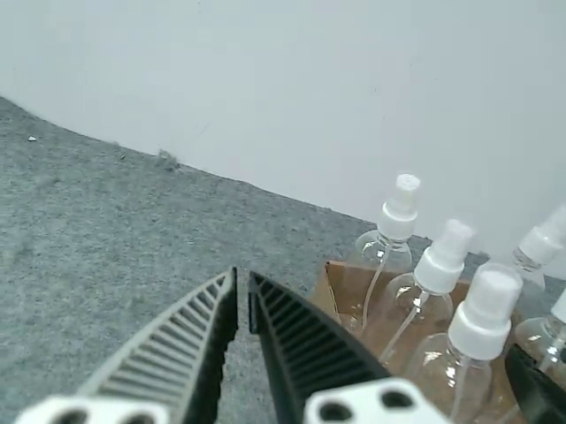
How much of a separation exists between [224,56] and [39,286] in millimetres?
286

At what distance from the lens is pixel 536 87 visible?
0.380 meters

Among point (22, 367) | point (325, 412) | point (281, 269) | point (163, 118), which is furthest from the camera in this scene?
point (163, 118)

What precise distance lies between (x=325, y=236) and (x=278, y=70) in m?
0.185

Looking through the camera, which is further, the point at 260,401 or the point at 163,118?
the point at 163,118

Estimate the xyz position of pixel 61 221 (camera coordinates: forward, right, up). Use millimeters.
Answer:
(315, -173, -5)

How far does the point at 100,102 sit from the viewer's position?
470 mm

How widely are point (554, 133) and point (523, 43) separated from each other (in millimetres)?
97

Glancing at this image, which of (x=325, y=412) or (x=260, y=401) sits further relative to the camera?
(x=260, y=401)

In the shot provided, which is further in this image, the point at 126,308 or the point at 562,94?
the point at 562,94

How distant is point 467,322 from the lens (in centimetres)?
19.0

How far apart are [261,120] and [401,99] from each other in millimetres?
153

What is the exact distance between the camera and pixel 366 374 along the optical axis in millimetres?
85

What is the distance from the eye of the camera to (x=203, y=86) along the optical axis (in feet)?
1.453

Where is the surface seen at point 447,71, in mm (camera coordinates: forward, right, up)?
(393, 162, 141)

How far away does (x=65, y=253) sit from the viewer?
289 millimetres

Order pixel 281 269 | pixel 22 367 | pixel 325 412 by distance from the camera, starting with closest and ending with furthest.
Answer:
pixel 325 412 < pixel 22 367 < pixel 281 269

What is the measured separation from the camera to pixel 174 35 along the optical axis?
1.390ft

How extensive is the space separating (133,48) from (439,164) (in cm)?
36.0

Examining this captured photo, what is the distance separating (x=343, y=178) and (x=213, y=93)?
0.177 meters

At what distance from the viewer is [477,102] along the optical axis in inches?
15.77

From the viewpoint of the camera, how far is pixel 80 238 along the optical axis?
12.01 inches

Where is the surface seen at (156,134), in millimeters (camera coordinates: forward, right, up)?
(467, -146, 94)
